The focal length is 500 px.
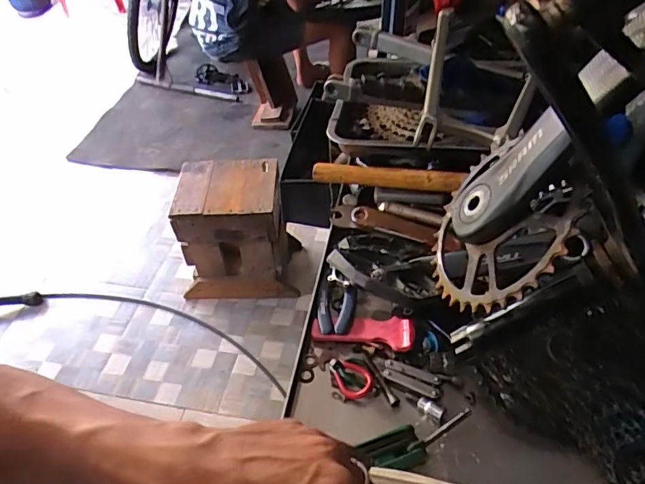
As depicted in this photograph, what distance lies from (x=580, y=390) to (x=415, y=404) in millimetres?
163

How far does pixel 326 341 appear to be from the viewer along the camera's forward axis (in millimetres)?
580

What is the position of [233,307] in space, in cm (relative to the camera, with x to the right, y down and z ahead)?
(-29.7, 21.8, 165.9)

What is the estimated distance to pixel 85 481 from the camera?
0.298 m

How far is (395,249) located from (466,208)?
0.305m

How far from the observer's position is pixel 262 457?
0.284 m

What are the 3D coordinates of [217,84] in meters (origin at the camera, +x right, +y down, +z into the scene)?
(-0.515, -0.772, 2.447)

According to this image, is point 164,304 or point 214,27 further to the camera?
point 214,27

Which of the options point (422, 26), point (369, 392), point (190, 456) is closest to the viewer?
point (190, 456)

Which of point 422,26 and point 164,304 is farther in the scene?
point 164,304

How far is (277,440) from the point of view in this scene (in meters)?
0.299

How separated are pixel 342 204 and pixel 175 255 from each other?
1.264m

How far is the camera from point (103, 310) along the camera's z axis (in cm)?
166.7

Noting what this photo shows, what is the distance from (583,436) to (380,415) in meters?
0.196

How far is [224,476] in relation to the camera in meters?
0.273

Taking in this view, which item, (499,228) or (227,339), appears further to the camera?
(227,339)

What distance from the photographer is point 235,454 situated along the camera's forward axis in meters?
0.286

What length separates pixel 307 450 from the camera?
0.291 meters

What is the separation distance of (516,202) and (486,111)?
42.8 centimetres

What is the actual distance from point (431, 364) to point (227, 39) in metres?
1.672

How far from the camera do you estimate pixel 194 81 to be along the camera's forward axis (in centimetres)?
255.0

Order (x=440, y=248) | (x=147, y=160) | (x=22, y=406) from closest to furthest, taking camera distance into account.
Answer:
(x=22, y=406) < (x=440, y=248) < (x=147, y=160)

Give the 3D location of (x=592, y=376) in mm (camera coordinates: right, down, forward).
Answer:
(272, 135, 503)
